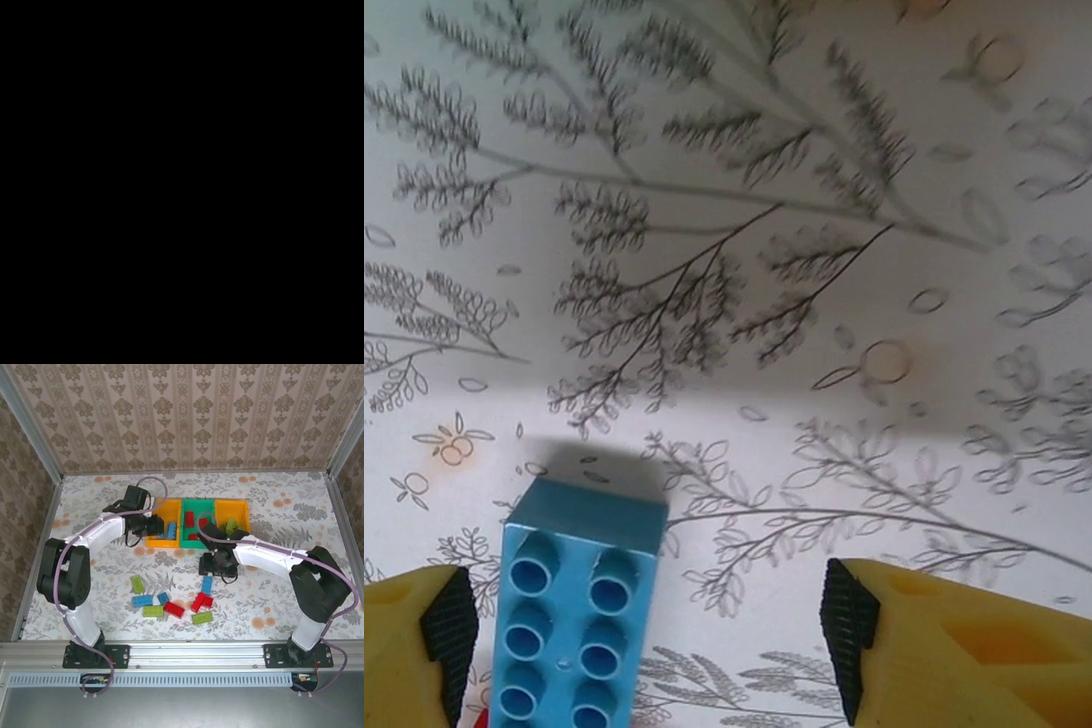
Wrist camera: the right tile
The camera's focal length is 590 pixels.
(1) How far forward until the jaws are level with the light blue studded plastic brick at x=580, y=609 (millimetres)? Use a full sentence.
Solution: Along the tool axis, the light blue studded plastic brick at x=580, y=609 sits beyond the tool tip by 18 millimetres.
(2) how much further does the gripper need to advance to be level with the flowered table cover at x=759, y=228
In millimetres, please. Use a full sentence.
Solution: Along the tool axis, the flowered table cover at x=759, y=228 sits beyond the tool tip by 43 millimetres.
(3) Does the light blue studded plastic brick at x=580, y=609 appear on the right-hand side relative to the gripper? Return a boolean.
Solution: false
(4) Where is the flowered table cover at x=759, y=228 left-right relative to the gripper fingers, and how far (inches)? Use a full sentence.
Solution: The arm's lateral step to align the jaws with the flowered table cover at x=759, y=228 is 0.8 inches right.
